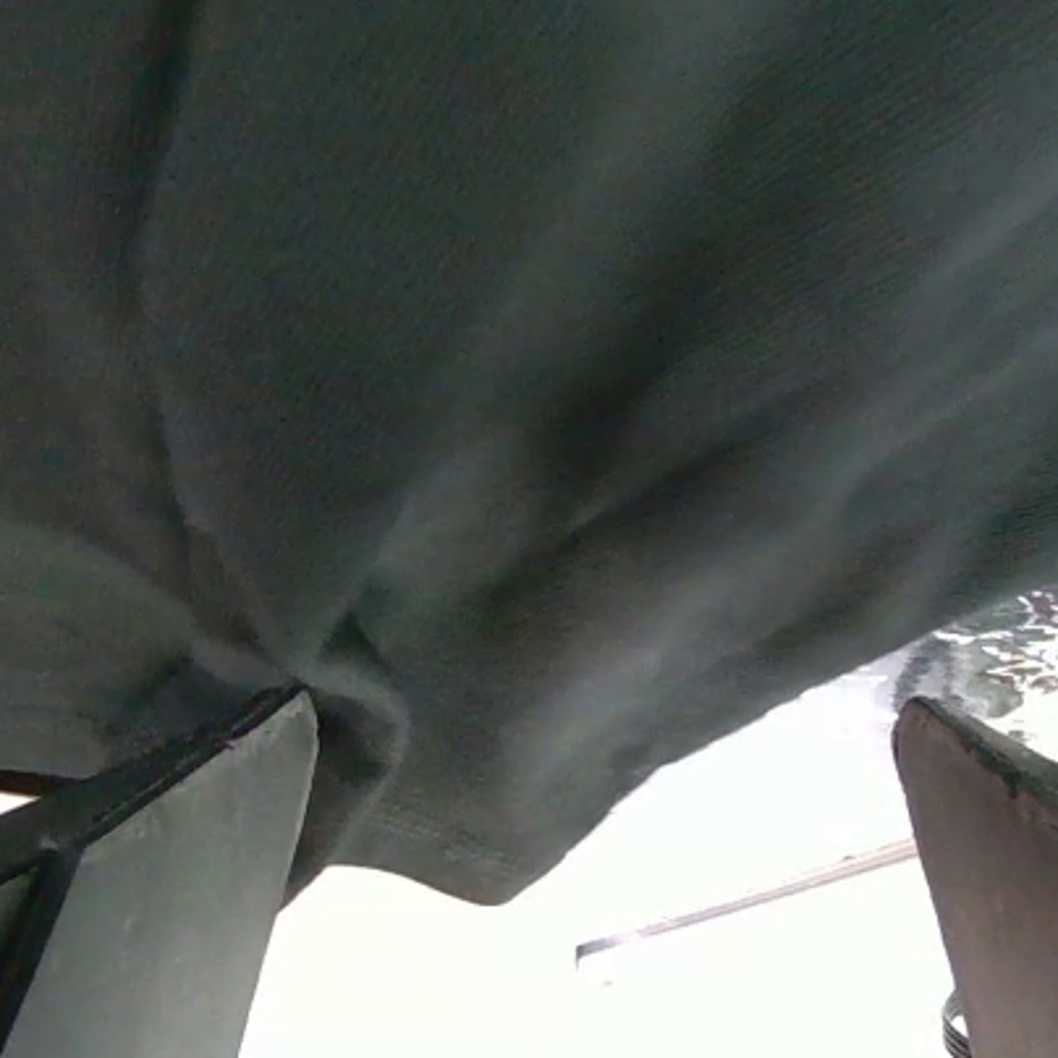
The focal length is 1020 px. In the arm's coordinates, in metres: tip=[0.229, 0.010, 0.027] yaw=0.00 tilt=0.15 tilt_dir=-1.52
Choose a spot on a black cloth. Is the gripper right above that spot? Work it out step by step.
Black cloth: pixel (449, 477)
Going straight down, the gripper lands at: (606, 686)
Error right in the picture ~ -0.018 m
Error up in the picture ~ 0.044 m
Picture right, in the arm's axes = (cos(yaw), sin(yaw)) = (cos(0.00), sin(0.00)) = (1.000, 0.000)
Picture up, in the arm's axes = (-sin(yaw), cos(yaw)) = (0.000, 1.000)
Move = error right * picture right + error up * picture up = -0.018 * (1.000, 0.000) + 0.044 * (0.000, 1.000) = (-0.018, 0.044) m
Target = tip + move = (0.229, 0.010) + (-0.018, 0.044) = (0.211, 0.054) m
Length of the move = sqrt((-0.018)**2 + 0.044**2) = 0.048 m
Lined up (within 0.02 m)? 0.048 >= 0.02, so no
